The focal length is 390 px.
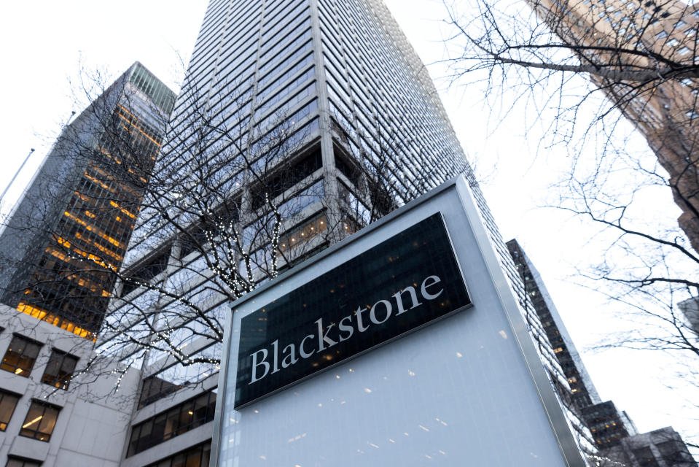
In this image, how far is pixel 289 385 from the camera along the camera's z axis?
11.9 ft

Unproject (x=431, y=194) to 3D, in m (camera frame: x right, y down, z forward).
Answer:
(0.77, -0.37, 3.63)

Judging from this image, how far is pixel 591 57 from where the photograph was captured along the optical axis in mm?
5168

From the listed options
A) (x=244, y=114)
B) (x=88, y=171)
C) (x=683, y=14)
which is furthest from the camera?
(x=244, y=114)

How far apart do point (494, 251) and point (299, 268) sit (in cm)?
210

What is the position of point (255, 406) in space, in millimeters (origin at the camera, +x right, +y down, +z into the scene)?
(-932, 1708, 3834)

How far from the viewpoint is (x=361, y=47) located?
4700cm

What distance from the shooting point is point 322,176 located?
2230 centimetres

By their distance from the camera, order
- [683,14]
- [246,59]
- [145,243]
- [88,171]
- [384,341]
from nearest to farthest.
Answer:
[384,341] → [683,14] → [88,171] → [145,243] → [246,59]

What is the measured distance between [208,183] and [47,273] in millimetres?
4339

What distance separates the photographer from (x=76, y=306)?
10484 mm

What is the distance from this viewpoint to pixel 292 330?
3.90 m

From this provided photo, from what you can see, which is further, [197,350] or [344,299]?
[197,350]

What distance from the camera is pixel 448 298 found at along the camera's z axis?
306 centimetres

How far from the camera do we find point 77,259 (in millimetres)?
9516

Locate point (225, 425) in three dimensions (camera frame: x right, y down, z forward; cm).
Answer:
(-126, 196, 395)

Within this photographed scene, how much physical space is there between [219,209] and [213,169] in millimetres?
1300

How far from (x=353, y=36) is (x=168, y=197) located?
42.5 m

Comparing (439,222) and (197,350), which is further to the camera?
(197,350)

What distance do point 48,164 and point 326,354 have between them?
171 feet

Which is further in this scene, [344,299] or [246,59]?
[246,59]

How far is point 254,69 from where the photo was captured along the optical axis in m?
38.9

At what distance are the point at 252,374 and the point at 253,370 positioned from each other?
0.04 meters
